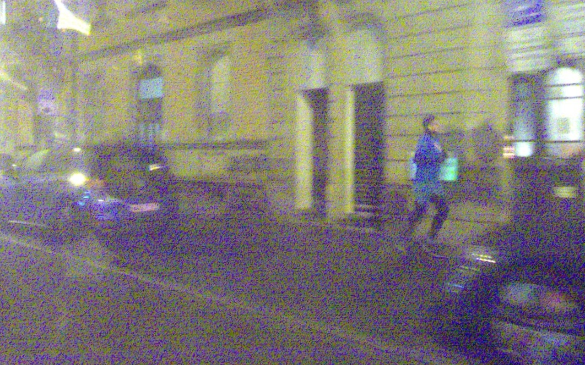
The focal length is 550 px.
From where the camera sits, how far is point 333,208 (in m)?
9.75

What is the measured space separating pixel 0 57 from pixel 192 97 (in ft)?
30.5

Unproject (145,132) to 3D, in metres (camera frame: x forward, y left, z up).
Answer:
(14.68, 3.87, 1.29)

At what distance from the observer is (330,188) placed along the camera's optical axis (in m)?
9.75

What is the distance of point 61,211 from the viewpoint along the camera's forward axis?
29.1 feet

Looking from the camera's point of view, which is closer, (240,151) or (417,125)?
(417,125)

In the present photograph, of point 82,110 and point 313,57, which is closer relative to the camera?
point 313,57

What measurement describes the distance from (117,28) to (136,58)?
1.39 m

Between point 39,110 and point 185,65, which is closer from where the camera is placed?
point 185,65

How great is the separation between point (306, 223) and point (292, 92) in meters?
2.49

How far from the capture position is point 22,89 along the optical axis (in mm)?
18861

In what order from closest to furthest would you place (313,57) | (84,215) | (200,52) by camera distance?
(84,215) → (313,57) → (200,52)

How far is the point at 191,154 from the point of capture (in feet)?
42.0

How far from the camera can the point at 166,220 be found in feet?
29.3

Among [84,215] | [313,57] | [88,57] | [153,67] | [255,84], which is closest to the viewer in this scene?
[84,215]

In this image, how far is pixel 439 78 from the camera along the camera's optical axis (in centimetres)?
817

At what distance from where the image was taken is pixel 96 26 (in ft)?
51.5

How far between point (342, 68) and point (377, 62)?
2.19ft

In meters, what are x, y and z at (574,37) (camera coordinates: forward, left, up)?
(5.21, -2.78, 1.40)

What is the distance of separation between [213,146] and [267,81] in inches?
82.6

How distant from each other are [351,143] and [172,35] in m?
5.69

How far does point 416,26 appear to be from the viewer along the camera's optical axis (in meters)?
8.41

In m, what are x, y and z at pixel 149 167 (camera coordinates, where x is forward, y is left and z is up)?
(8.74, 2.24, 0.23)
